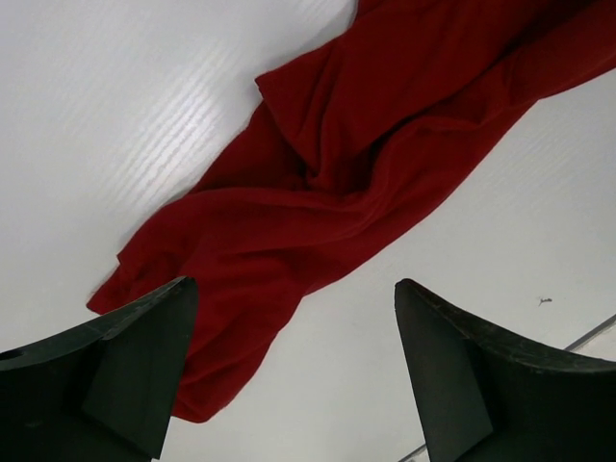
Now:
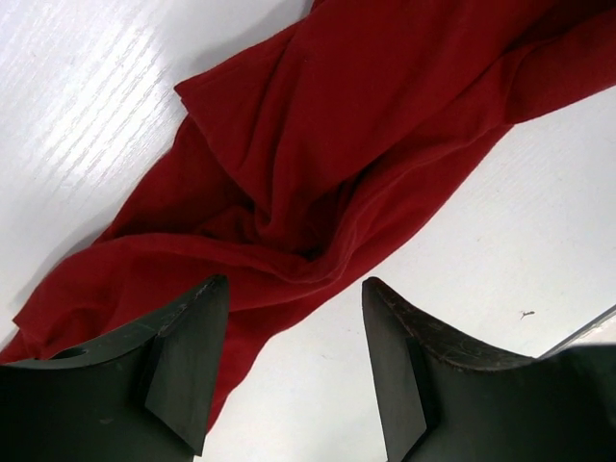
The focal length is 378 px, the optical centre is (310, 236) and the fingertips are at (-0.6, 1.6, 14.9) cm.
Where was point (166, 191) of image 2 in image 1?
[240, 158]
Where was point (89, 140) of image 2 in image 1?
[186, 119]
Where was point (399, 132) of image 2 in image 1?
[415, 106]
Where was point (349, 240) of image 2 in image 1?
[382, 186]
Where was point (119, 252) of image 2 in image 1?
[202, 202]
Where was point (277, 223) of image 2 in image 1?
[325, 174]
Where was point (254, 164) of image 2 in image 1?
[307, 132]
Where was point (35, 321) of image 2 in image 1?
[132, 258]
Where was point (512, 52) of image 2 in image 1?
[510, 53]
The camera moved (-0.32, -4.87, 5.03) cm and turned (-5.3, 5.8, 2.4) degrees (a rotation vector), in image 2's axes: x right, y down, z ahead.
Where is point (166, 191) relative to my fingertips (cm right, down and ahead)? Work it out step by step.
Match in image 1: (240, 158)
Lens distortion: small
With the camera's turn undone = (240, 158) rotated by (5.3, -5.8, -2.4) degrees = (193, 122)
Parallax in y = 122 - 191 = -69 px
Pixels from centre = 122 - 236 = -114 px
Depth = (focal length * move down - pixels from centre * move ahead) / parallax = (378 * (-4.87) - (-114) * 5.03) / (-69) = (-1840.86 - (-573.42)) / (-69) = -1267.44 / (-69) = 18.4 cm
Right of the camera = (x - centre x) * depth / focal length = (166 - 310) * 18.4 / 378 = -7.0 cm
Down from the camera = (y - centre y) * depth / focal length = (191 - 236) * 18.4 / 378 = -2.2 cm
Offset = (right, down, depth) - fingertips = (-7.0, -2.2, 18.4) - (-0.6, 1.6, 14.9) = (-6.4, -3.8, 3.5) cm
Between the fingers? no
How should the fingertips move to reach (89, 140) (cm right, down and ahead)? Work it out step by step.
Match in image 1: (186, 119)
Lens distortion: small
With the camera's turn undone = (186, 119) rotated by (5.3, -5.8, -2.4) degrees = (131, 80)
Parallax in y = 80 - 140 = -60 px
Pixels from centre = 80 - 236 = -156 px
Depth = (focal length * move down - pixels from centre * move ahead) / parallax = (378 * (-4.87) - (-156) * 5.03) / (-60) = (-1840.86 - (-784.68)) / (-60) = -1056.18 / (-60) = 17.6 cm
Right of the camera: about -10.4 cm
Down from the camera: about -4.6 cm
Offset = (right, down, depth) - fingertips = (-10.4, -4.6, 17.6) - (-0.6, 1.6, 14.9) = (-9.8, -6.2, 2.7) cm
Between the fingers? no
